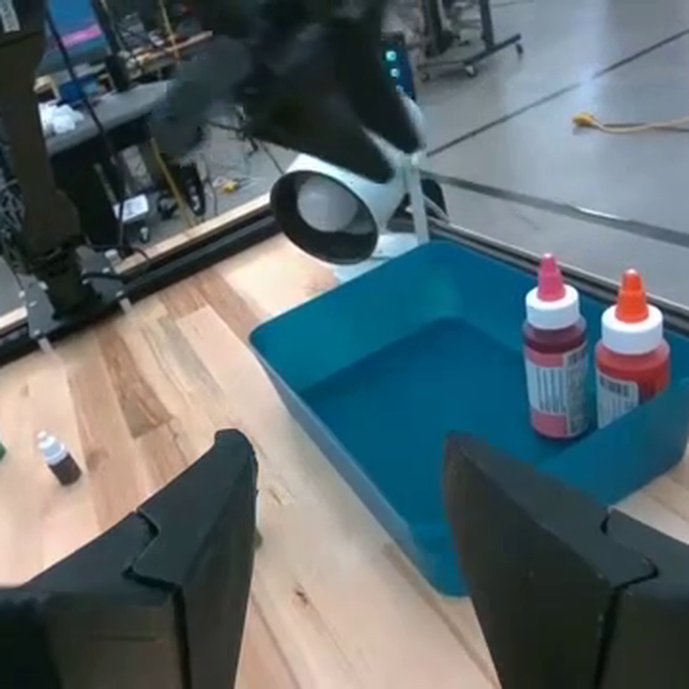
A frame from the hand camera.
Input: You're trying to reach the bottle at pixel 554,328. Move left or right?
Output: Going by the photo, right.
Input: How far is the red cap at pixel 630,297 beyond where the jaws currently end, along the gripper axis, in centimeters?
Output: Approximately 20.3 centimeters.
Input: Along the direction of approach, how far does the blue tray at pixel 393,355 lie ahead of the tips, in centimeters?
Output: The blue tray at pixel 393,355: 39.4 centimeters.
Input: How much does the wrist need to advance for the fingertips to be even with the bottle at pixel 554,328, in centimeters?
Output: About 23.4 centimeters along the axis.
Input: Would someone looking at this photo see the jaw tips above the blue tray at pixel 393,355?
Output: No.
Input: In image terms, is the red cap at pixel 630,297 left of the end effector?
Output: no
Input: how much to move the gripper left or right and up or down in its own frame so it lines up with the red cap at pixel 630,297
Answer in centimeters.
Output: The alignment correction needed for the red cap at pixel 630,297 in gripper coordinates is 15.8 centimeters to the right and 2.9 centimeters down.
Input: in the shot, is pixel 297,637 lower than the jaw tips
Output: Yes.
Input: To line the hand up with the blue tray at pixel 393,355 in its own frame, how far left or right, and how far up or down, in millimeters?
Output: It's 74 millimeters to the right and 134 millimeters down.
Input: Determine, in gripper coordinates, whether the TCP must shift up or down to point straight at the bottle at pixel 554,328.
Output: In the gripper's own frame, pointing straight at the bottle at pixel 554,328 requires the gripper to move down.
